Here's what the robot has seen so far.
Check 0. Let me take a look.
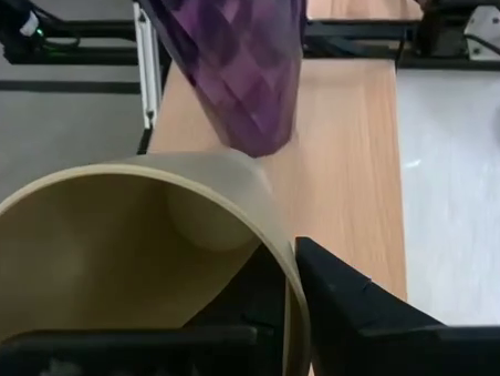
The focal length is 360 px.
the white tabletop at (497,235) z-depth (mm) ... 367
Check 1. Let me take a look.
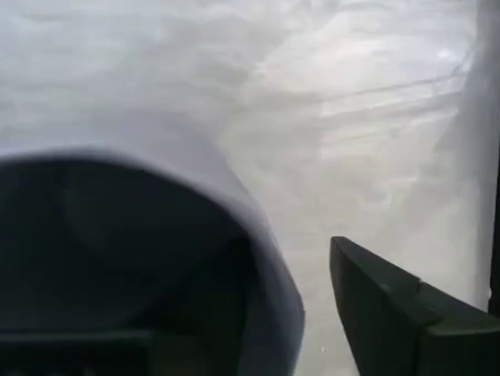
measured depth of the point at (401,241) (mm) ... 194
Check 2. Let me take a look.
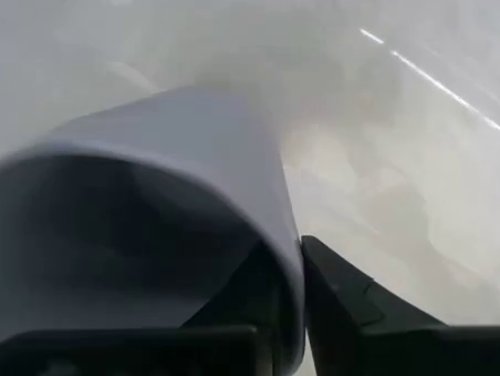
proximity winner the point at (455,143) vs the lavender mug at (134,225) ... lavender mug at (134,225)
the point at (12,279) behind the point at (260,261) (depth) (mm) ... 24
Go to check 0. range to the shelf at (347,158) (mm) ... 262
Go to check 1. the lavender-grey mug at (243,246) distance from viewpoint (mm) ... 96
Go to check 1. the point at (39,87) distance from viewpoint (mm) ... 149
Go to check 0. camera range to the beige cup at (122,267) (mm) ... 142
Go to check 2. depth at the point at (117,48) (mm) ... 186
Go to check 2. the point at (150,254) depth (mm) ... 158
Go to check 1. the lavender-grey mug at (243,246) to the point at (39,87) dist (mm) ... 114
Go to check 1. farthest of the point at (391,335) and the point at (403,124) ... point at (403,124)
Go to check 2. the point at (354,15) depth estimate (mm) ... 167
